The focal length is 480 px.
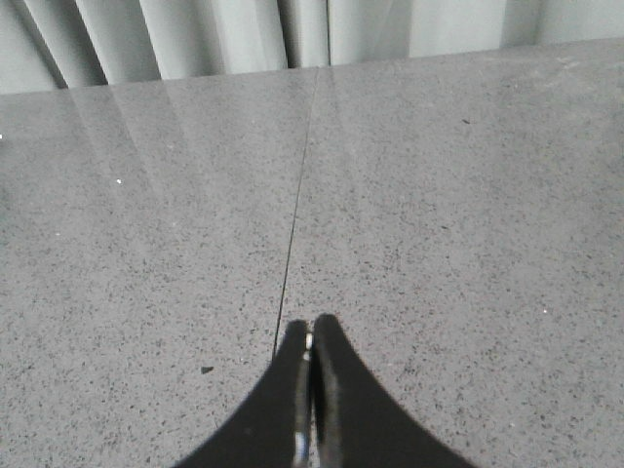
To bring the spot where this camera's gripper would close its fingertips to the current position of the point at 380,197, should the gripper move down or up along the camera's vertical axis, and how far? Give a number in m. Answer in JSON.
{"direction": "up", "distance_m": 0.054}

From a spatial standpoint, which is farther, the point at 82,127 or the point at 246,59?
the point at 246,59

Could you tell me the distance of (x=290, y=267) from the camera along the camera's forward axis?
14.48 inches

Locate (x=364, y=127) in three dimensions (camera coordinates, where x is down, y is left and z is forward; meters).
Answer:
(-0.104, -0.060, 0.523)

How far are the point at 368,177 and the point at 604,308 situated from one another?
21.7 cm

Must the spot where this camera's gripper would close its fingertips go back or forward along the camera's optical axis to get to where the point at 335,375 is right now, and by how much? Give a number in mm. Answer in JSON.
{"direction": "back", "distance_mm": 32}

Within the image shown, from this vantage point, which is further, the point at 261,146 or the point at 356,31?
the point at 356,31

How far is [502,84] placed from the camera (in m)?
0.560

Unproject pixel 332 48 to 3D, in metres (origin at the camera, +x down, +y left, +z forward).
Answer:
(-0.240, -0.033, 0.663)

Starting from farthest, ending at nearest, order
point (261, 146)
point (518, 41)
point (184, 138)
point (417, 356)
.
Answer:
point (518, 41) > point (184, 138) > point (261, 146) > point (417, 356)

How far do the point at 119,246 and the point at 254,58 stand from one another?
1.252ft

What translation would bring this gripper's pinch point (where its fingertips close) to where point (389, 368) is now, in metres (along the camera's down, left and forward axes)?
(0.055, -0.045, 0.173)

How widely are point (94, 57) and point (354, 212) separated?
0.547 metres

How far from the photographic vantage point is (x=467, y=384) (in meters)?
0.275

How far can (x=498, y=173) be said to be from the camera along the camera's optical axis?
42.9 centimetres

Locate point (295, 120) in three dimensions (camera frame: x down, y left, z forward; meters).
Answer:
(-0.118, 0.015, 0.555)

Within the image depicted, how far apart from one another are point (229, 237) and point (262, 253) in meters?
0.039

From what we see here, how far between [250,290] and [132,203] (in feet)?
0.593

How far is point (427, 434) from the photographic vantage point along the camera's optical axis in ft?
0.218

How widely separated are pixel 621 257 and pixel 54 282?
424 millimetres

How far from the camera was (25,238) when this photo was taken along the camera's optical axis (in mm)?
440

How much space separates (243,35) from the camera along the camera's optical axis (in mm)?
667

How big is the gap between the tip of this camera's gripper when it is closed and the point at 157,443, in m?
0.201

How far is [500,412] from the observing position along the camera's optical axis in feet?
0.855

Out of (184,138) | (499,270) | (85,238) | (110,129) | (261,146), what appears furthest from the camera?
(110,129)

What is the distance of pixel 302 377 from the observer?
8.5 cm

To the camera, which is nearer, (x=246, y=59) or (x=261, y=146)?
(x=261, y=146)
